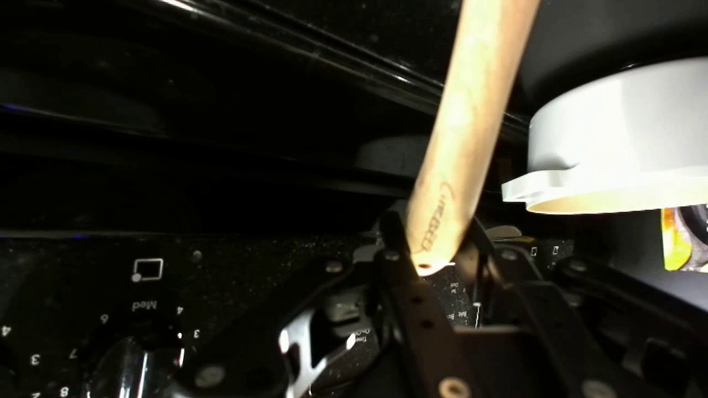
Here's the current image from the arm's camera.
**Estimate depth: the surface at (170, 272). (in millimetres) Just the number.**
220

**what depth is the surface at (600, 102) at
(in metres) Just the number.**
0.375

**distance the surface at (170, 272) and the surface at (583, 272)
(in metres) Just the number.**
0.196

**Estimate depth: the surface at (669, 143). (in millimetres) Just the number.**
334

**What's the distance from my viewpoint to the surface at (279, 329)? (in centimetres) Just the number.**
9.2

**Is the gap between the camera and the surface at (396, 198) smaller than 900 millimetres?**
Yes

